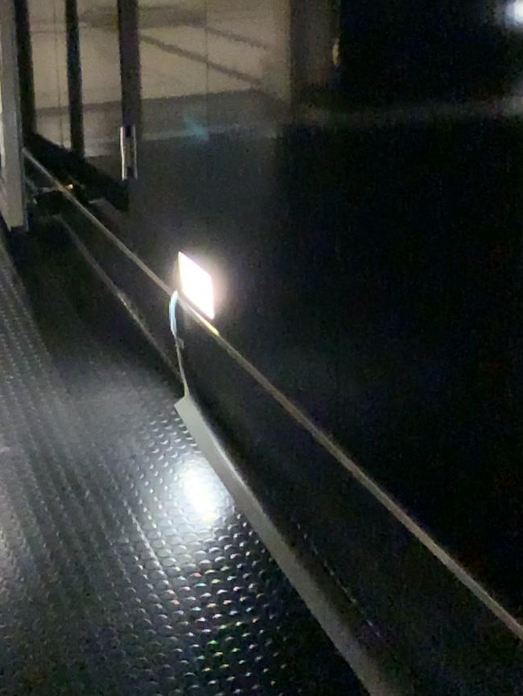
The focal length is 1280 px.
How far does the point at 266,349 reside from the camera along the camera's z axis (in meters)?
2.96

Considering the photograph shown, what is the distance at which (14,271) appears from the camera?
4.27 meters

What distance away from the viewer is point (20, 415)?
3269 mm

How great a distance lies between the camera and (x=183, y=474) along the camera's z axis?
303 centimetres

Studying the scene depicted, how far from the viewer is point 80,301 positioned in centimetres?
399

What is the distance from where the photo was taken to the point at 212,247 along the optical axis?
3.29m

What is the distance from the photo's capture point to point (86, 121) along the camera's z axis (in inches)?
178

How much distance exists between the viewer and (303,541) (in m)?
2.76

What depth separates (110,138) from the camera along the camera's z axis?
4.44 meters
